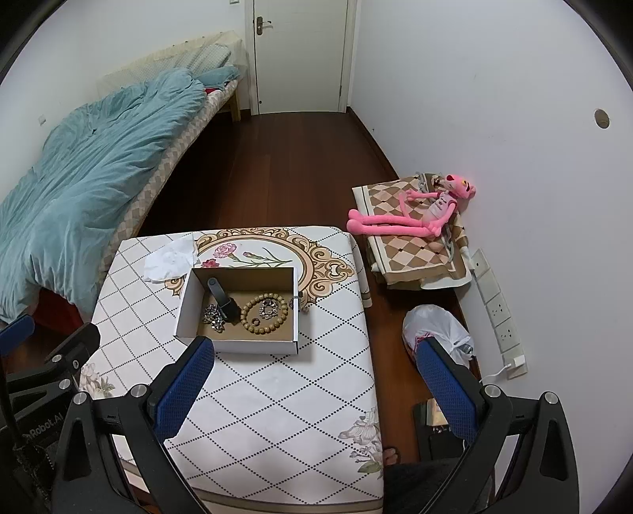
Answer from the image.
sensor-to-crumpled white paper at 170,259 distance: 44.2 cm
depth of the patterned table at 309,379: 33.9 cm
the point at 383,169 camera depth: 146.2 cm
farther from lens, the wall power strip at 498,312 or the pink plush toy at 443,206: The pink plush toy
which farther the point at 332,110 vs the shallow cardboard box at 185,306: The point at 332,110
